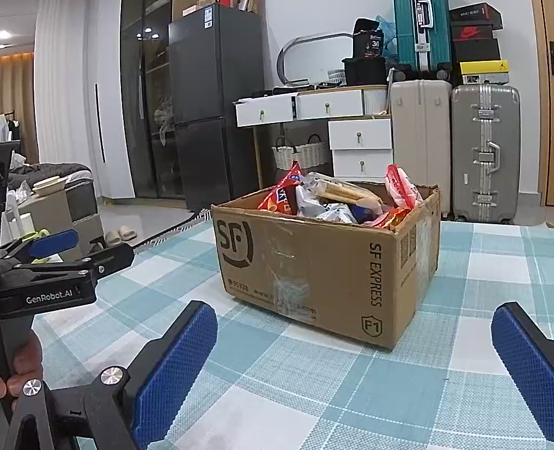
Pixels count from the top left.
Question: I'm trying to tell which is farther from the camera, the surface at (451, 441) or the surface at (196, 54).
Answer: the surface at (196, 54)

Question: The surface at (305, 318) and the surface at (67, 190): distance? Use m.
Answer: 1.82 m

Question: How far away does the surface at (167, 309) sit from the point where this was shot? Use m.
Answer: 0.39 m

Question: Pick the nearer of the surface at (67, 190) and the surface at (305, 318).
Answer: the surface at (305, 318)

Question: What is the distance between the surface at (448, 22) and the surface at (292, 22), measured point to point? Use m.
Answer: 1.20 m

